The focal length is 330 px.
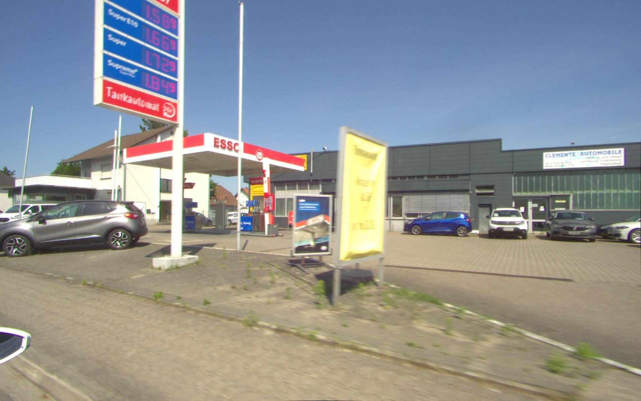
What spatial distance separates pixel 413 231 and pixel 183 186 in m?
15.6

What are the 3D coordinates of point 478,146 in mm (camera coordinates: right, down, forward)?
(10724, -3944, 22286)

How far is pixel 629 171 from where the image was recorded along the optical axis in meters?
19.3

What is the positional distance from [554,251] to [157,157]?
18372 millimetres

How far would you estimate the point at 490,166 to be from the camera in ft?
72.1

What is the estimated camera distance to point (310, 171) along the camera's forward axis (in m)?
27.1

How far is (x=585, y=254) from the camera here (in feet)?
34.6

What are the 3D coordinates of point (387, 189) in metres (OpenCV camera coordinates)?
(1.04, -0.26, 5.14)

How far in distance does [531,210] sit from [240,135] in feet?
65.8

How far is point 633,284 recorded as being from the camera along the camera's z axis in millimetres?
6103

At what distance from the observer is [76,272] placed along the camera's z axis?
271 inches

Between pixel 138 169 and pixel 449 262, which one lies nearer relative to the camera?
pixel 449 262

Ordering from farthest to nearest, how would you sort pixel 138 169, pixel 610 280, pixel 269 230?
pixel 138 169 → pixel 269 230 → pixel 610 280

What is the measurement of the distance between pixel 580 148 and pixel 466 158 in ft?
21.0

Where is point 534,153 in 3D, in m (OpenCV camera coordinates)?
(13.69, -3.28, 21.00)

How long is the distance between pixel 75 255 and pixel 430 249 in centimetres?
1120

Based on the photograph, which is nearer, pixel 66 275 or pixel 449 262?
pixel 66 275

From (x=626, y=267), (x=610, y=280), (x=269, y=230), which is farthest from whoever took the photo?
(x=269, y=230)

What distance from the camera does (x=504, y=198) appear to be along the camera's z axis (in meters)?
21.7

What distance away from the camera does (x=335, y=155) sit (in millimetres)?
26345

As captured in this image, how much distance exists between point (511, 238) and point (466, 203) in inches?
162

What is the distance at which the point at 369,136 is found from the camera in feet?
15.1

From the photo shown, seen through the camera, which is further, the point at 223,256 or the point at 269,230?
the point at 269,230
